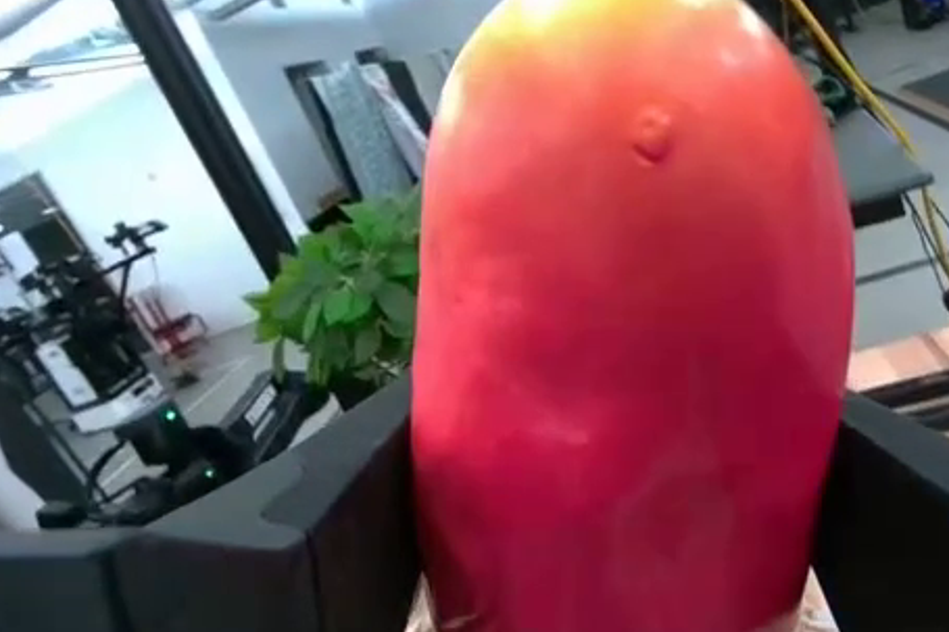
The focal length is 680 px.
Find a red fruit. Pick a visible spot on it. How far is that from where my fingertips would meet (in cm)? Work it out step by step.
Where the fingertips would meet: pixel (616, 389), depth: about 10.9 cm
Red fruit: pixel (635, 328), depth: about 6.9 cm
Forward = object depth - fingertip depth = 6.9 - 10.9 = -4.0 cm
Right of the fingertips: about -0.2 cm
Down from the fingertips: about -1.3 cm
Distance = sqrt(forward^2 + right^2 + down^2) = sqrt((-4.0)^2 + (-0.2)^2 + (-1.3)^2) = 4.2 cm
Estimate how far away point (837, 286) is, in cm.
7.7
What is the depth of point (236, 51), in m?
5.29
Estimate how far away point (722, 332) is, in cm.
7.1
